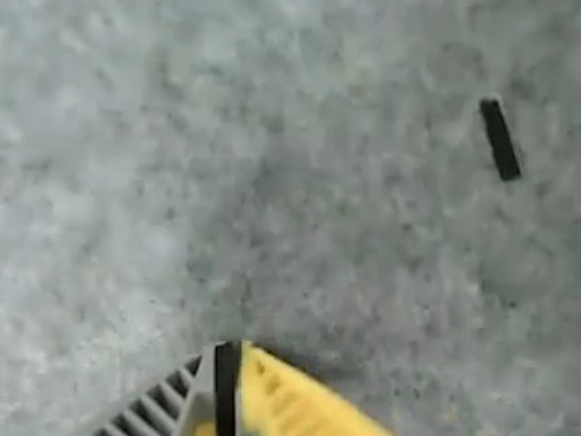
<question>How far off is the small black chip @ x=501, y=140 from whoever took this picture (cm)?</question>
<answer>11.2 cm.</answer>
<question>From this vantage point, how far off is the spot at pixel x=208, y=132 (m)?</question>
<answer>0.111 m.</answer>
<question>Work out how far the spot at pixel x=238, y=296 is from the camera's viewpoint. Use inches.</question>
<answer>4.6 in.</answer>
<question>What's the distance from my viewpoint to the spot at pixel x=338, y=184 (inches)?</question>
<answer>4.5 in.</answer>
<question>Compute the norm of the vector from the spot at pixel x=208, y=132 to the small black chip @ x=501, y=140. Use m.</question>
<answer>0.044 m.</answer>
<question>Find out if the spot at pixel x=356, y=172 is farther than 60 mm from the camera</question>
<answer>Yes.</answer>
